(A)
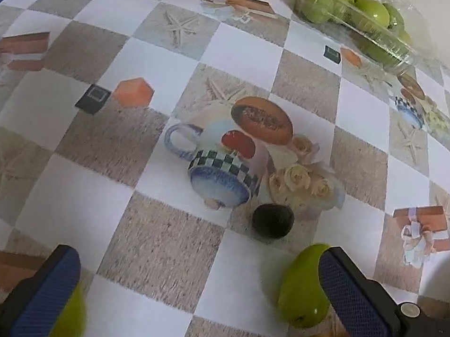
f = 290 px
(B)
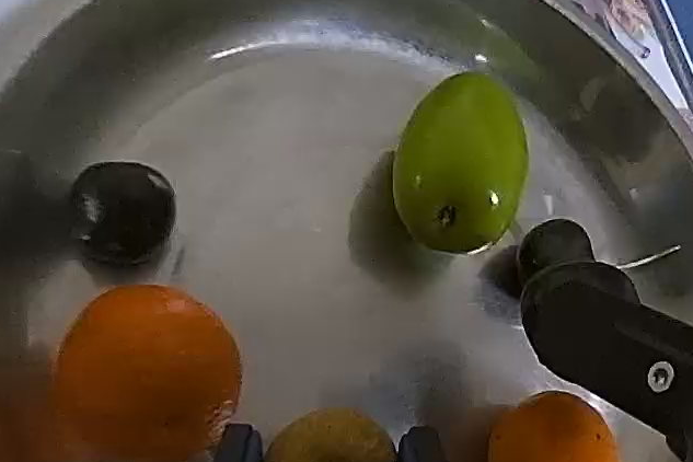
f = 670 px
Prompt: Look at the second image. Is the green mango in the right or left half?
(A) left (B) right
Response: (B)

